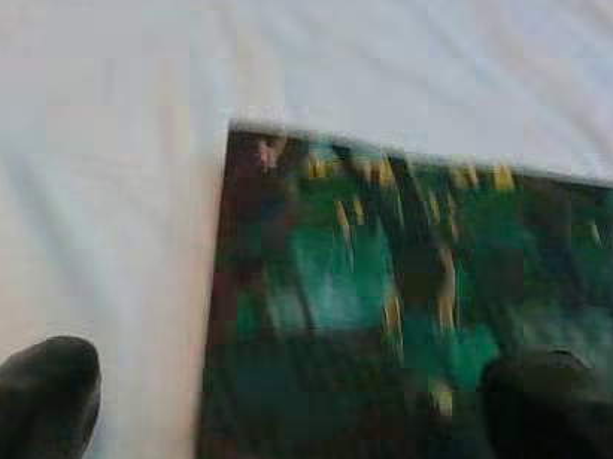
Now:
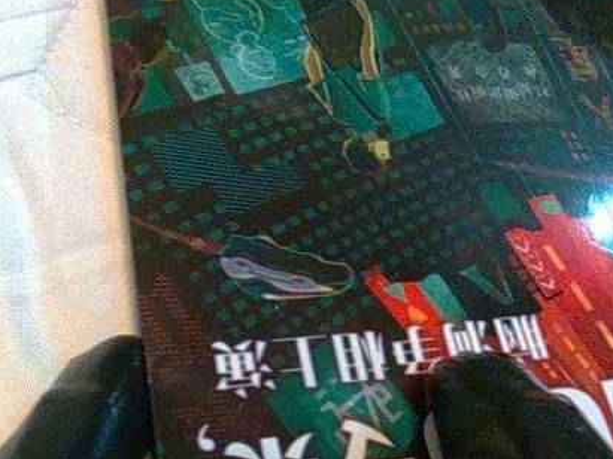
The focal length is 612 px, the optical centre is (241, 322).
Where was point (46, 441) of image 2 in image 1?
on the gripper
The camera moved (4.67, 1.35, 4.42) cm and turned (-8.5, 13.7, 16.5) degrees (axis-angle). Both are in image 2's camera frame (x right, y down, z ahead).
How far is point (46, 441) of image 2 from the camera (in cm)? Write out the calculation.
Match in image 1: it moves with the camera, so can't triangulate
Depth by eye ≈ 6.9 cm
